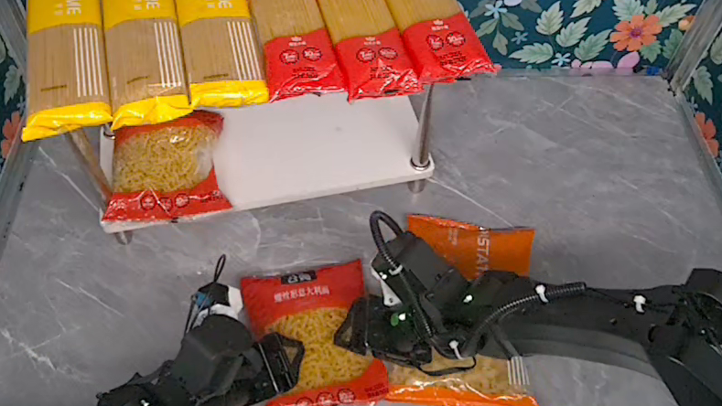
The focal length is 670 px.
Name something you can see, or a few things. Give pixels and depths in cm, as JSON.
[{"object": "white two-tier shelf", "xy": [273, 154], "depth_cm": 102.4}]
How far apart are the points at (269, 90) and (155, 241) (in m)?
0.423
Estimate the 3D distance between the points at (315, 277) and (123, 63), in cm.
40.0
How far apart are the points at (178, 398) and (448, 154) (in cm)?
61.8
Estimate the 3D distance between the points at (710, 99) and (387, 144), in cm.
60.3
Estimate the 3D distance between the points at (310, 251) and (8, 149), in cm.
59.2
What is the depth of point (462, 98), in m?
1.194
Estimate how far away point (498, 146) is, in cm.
113.0
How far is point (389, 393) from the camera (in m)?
0.855
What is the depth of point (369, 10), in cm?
77.9
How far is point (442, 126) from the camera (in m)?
1.151
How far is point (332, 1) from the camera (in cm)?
78.5
